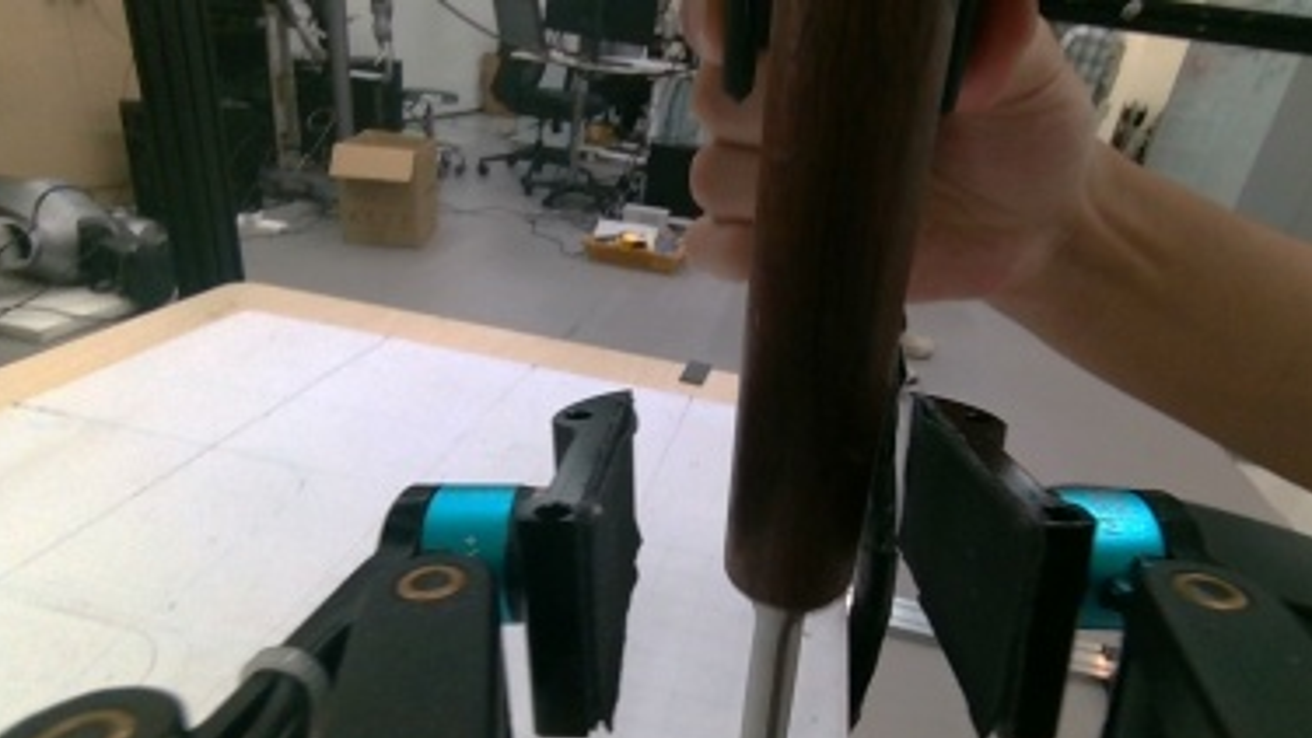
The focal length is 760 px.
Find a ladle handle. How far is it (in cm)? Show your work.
Pixel: (830, 316)
Edges: (750, 292), (899, 309)
Apparent size = √((899 - 750)² + (309 - 292)²) = 150 px
True size ≈ 1.7 cm
Distance from the camera = focal length × true size / apparent size = 760 × 1.7 / 150 = 8.6 cm
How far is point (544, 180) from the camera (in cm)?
413.6
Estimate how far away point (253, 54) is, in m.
3.165
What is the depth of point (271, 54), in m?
3.184
